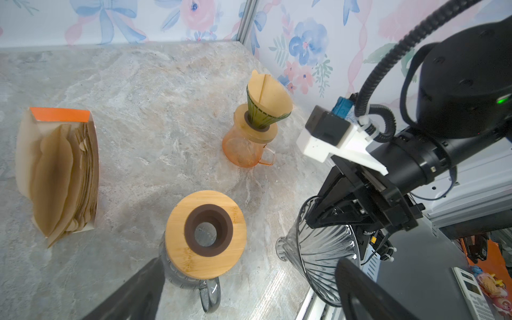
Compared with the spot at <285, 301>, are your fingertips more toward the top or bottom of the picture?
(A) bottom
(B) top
(B) top
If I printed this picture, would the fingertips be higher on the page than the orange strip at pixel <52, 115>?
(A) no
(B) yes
(A) no
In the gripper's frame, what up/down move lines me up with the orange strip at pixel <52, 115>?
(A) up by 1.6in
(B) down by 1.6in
(A) up by 1.6in
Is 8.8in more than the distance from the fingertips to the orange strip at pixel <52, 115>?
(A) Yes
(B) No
(B) No
